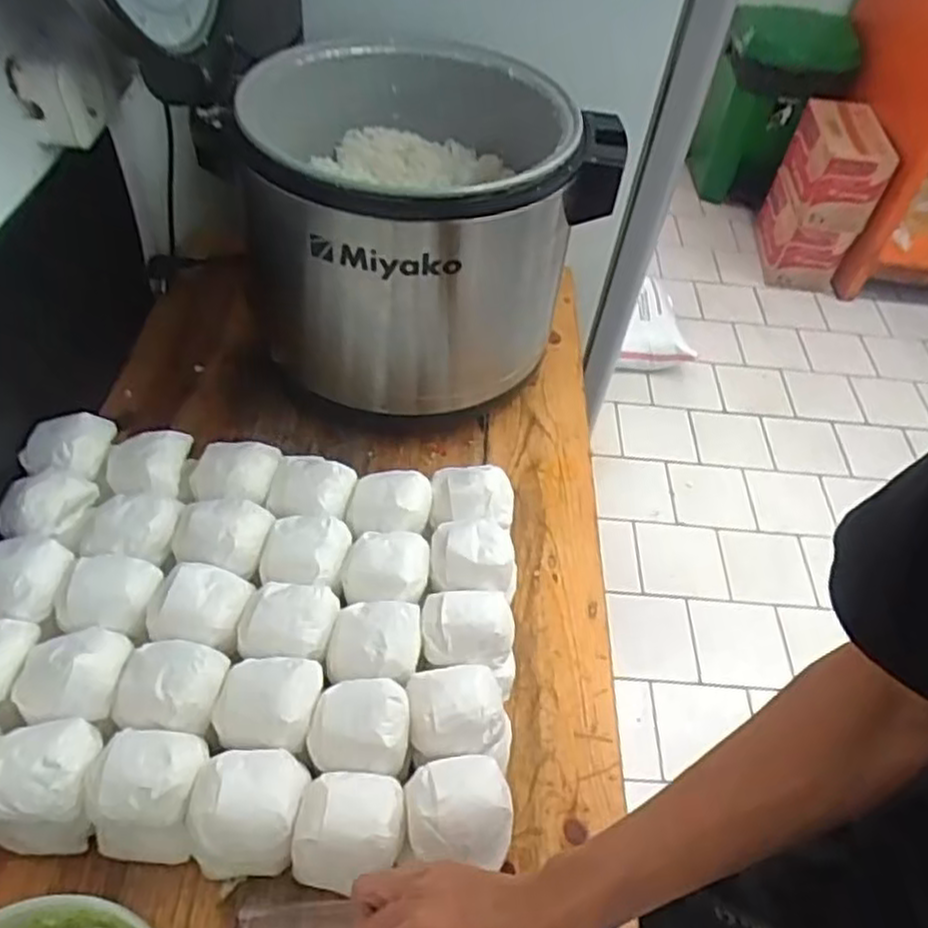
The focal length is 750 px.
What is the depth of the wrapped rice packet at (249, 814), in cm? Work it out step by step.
Edges: (246, 750), (246, 877)
Physical size ≈ 9.6 cm
Size in pixels = 877 − 750 = 127 px
Depth = focal length × physical size ÷ size in pixels = 750 × 9.6 ÷ 127 = 56.7 cm
